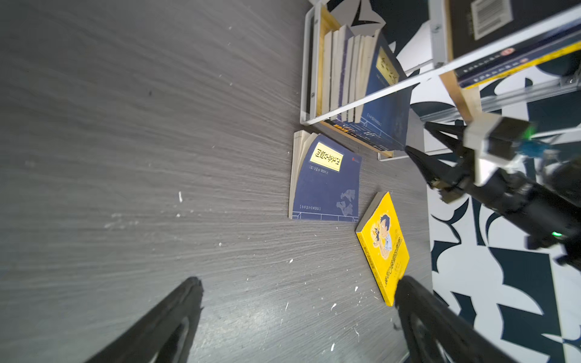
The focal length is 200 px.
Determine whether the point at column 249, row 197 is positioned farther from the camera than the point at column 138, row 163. Yes
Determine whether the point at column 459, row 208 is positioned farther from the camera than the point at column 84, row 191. Yes
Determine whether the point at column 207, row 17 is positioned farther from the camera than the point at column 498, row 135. Yes
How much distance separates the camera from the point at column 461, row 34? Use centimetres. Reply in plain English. It's roughly 20.8 cm from the lens.
